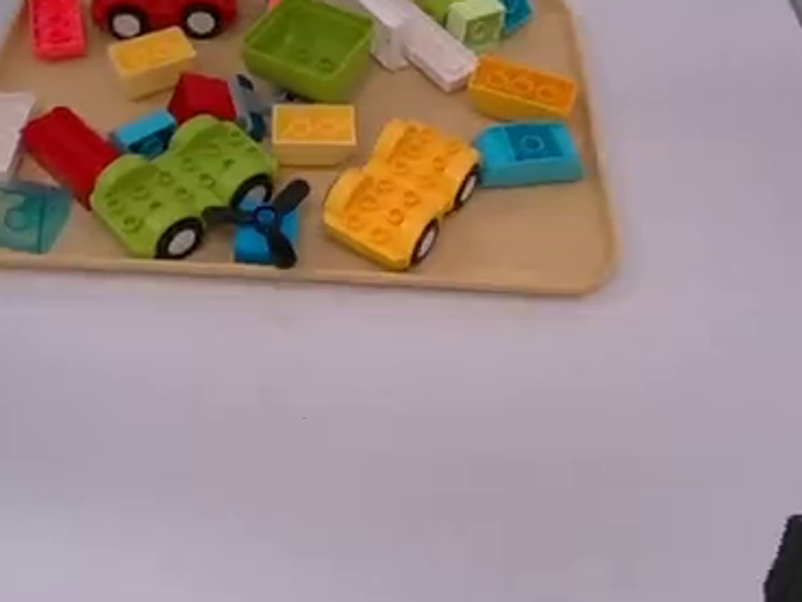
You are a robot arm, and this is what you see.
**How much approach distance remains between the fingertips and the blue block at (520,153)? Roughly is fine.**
41 centimeters

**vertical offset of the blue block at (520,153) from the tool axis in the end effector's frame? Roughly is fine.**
Down by 9 centimeters

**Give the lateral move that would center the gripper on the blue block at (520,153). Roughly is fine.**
Right by 9 centimeters

